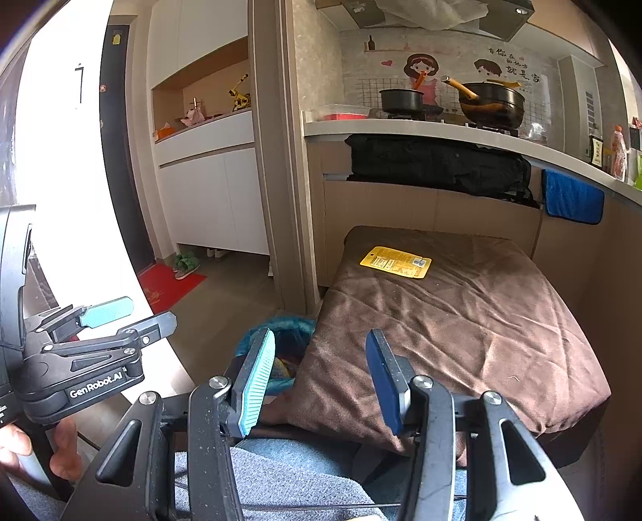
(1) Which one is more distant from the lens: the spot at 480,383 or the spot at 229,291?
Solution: spot at 229,291
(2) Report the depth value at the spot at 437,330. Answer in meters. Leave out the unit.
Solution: 0.34
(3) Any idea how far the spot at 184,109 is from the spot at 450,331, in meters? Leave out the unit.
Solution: 2.19
